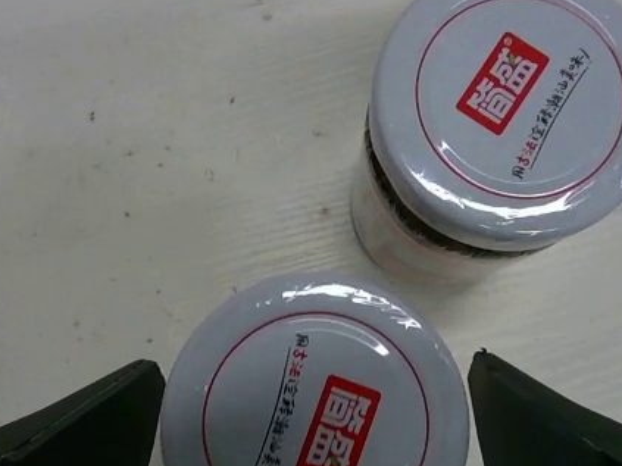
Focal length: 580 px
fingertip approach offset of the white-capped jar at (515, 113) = 2.4 cm
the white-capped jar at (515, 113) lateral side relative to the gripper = right
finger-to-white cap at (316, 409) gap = 3.6 cm
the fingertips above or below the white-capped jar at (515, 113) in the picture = below
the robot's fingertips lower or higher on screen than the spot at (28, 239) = lower
